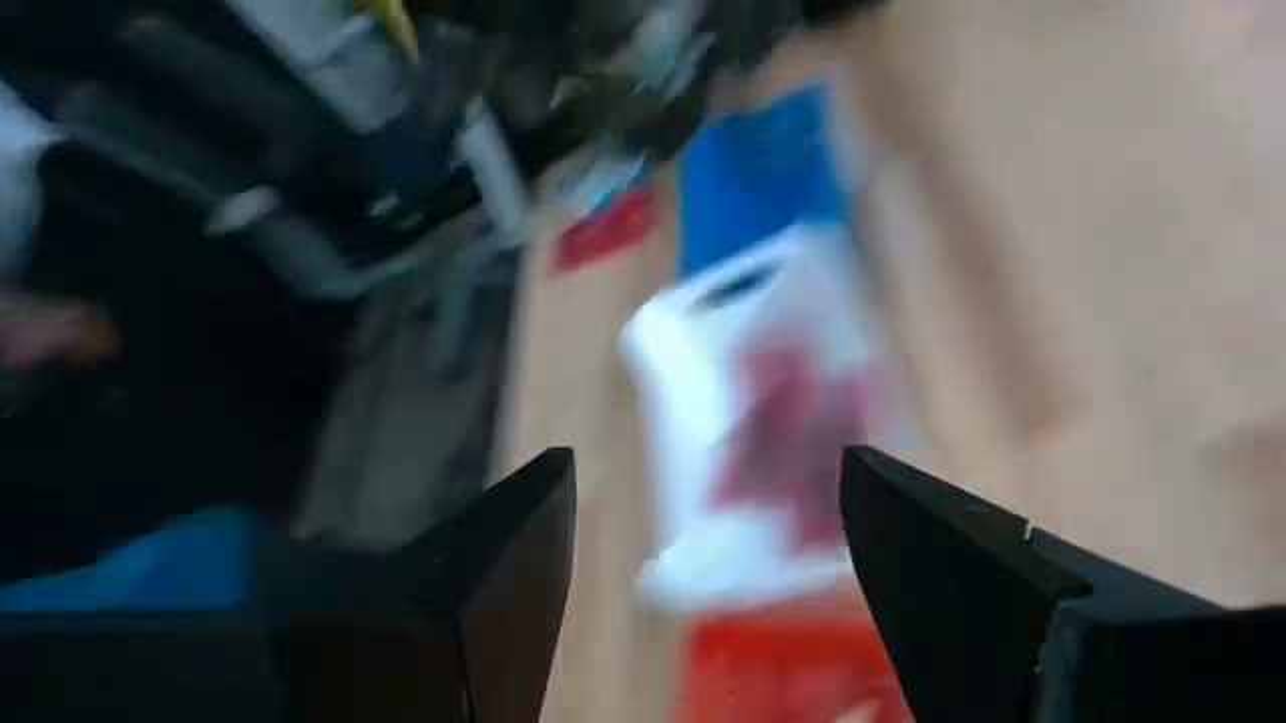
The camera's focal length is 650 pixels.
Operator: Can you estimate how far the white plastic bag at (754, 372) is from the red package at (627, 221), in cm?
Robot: approximately 24.0 centimetres
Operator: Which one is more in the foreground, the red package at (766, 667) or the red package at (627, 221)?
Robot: the red package at (766, 667)
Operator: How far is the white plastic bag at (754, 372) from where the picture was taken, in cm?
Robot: approximately 43.9 centimetres
